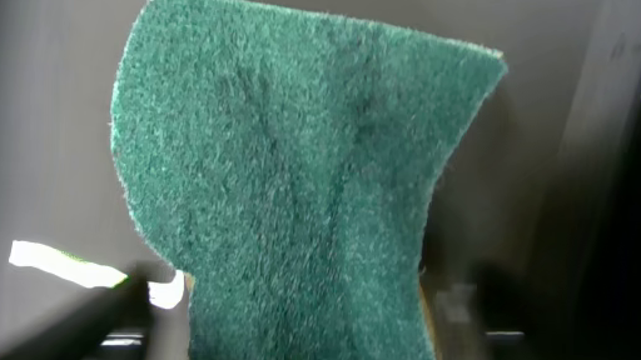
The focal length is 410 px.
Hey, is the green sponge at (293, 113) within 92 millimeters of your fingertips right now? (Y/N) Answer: Y
